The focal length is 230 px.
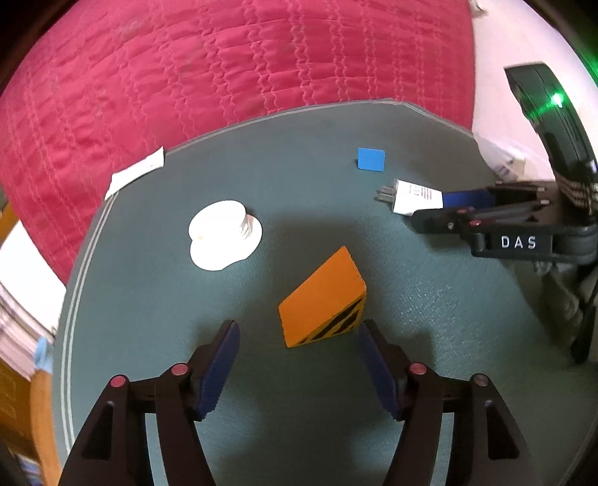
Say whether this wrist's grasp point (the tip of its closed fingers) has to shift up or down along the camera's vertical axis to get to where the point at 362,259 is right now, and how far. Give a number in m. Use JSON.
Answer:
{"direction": "up", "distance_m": 0.037}

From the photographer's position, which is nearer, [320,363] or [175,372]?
[175,372]

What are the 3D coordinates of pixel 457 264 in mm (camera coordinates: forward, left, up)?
(145, -119, -1)

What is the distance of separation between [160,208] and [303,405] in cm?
27.1

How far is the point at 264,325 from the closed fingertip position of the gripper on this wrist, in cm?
2.2

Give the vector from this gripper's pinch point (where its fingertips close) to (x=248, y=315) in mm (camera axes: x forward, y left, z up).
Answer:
(11, 33, 1)

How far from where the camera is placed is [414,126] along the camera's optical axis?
0.344 m

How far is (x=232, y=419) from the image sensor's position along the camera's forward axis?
0.100m

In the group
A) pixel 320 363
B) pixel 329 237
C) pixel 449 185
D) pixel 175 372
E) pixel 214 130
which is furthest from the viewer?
pixel 214 130

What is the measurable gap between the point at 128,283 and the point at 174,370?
15.5 cm

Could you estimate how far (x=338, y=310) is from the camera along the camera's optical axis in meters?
0.103

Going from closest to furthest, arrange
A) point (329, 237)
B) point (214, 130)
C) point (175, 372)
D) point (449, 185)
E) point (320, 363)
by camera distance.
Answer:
point (175, 372)
point (320, 363)
point (329, 237)
point (449, 185)
point (214, 130)

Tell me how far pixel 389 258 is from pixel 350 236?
36 mm

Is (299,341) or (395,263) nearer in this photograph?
(299,341)

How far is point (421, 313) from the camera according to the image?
0.127 m

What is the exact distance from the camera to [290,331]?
123 millimetres

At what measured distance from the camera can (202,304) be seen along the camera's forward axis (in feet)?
0.492

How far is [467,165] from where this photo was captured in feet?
0.798

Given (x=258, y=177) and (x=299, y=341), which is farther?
(x=258, y=177)

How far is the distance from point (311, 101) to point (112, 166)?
1.700 feet

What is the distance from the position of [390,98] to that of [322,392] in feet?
2.362

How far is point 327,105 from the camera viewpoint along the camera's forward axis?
0.471 metres

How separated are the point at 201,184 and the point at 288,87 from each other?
36.8cm

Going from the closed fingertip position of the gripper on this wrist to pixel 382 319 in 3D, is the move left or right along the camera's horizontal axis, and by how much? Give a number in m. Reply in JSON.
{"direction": "right", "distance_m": 0.049}

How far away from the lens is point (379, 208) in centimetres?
19.3

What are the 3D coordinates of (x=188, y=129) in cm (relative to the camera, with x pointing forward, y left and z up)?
(41.7, 25.6, 30.3)

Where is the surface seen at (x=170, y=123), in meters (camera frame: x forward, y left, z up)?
(0.390, 0.291, 0.313)
